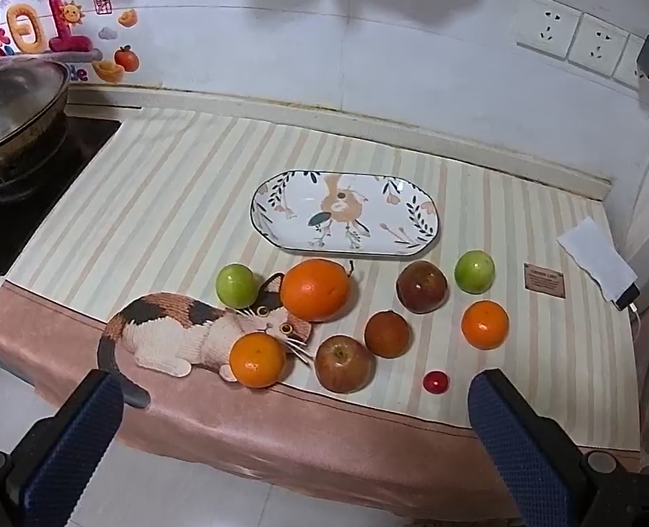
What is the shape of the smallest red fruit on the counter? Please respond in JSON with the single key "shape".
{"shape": "oval"}
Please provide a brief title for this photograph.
Assorted Fruit on a Kitchen Counter
The empty oval patterned plate at x=346, y=212 to pixel x=483, y=97, how far?
About 0.309 meters
What depth would a depth sensor at the camera report for the dark brownish fruit at x=387, y=334?
About 0.482 meters
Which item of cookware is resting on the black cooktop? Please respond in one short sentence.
A lidded pan is resting on the black cooktop.
distance from camera to the empty oval patterned plate at x=346, y=212?
About 0.635 meters
